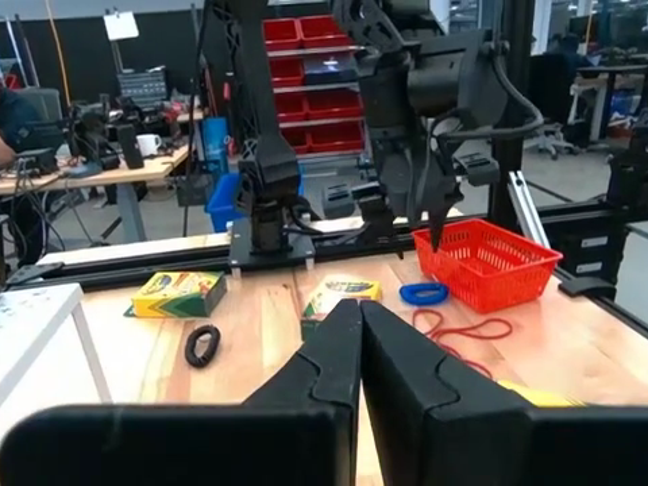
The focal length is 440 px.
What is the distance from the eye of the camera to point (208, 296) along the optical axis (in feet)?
1.766

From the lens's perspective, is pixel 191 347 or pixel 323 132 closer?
pixel 191 347

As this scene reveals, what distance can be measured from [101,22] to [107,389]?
13.873 ft

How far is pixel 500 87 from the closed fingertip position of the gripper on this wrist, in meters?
0.332

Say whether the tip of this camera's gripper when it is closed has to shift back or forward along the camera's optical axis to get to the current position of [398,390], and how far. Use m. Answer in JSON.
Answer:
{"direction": "back", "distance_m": 0.039}

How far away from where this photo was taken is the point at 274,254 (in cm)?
64.4

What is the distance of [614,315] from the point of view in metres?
0.472

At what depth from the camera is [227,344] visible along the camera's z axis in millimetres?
476

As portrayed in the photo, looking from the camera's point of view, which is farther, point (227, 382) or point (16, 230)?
point (16, 230)

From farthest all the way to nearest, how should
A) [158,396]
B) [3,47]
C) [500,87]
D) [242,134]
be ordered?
[3,47] > [242,134] > [158,396] > [500,87]

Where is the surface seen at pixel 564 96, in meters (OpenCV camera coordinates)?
(1.985, -1.207, 3.599)

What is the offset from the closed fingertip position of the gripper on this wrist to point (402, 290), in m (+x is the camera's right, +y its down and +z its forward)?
(0.088, 0.039, 0.429)

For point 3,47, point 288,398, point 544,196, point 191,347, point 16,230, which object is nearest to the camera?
point 288,398

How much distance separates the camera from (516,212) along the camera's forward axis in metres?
0.664

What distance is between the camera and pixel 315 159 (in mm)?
3831

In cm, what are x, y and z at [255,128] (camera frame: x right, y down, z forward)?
(-9.0, -15.1, 57.8)

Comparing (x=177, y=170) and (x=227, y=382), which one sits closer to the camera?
(x=227, y=382)

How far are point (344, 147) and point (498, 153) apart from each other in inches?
128.32

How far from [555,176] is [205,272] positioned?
339.8 cm

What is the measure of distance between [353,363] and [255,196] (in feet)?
1.799

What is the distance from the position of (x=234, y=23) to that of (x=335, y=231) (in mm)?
325

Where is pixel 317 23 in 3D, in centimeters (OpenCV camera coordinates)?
(-4.9, -175.7, 350.3)

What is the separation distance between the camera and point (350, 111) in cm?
373.0

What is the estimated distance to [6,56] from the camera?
140.68 inches

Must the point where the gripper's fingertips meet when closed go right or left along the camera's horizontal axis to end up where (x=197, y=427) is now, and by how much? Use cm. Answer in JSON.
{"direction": "left", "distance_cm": 1.9}

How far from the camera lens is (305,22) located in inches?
137.73

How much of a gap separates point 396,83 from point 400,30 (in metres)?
0.044
